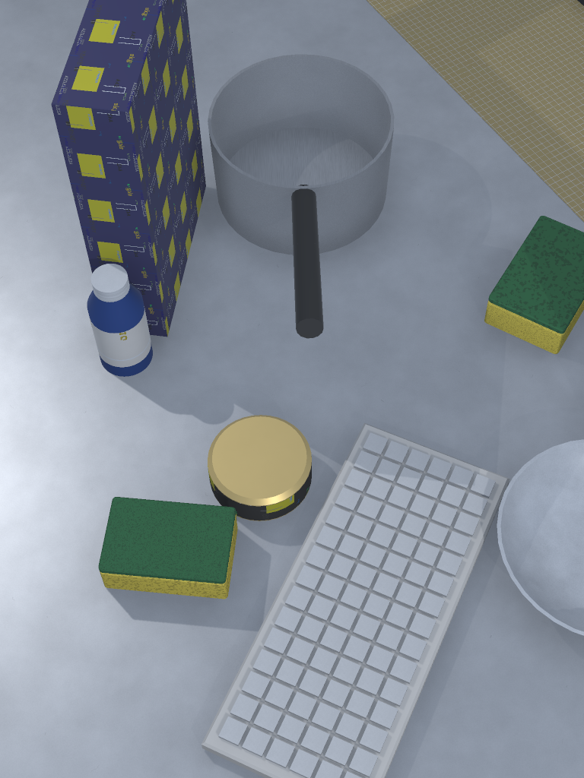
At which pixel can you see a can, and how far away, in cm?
(260,467), 99.1 cm

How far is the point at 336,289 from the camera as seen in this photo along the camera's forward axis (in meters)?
1.133

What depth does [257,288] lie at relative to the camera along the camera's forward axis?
3.722 feet

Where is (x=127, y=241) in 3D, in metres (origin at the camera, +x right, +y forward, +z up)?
(-0.134, 0.998, 0.120)

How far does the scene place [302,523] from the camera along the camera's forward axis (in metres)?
1.002

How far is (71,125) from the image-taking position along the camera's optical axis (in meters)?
0.894

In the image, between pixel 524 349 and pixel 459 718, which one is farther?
pixel 524 349

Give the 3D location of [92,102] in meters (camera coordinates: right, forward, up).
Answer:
(-0.143, 0.877, 0.204)

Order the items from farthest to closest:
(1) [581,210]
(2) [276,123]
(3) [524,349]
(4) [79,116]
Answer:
(1) [581,210] > (2) [276,123] > (3) [524,349] > (4) [79,116]

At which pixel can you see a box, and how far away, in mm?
(134, 143), 901 mm

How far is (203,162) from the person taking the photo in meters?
1.174

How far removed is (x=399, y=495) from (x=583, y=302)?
253mm

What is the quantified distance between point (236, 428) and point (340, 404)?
0.103 meters

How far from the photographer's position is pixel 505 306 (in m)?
1.074

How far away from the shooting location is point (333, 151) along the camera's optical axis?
122.1 centimetres

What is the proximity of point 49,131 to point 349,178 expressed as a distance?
1.147 ft

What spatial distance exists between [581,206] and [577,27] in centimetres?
44.9

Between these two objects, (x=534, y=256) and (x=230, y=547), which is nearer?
(x=230, y=547)

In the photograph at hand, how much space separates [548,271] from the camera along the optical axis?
109.2cm
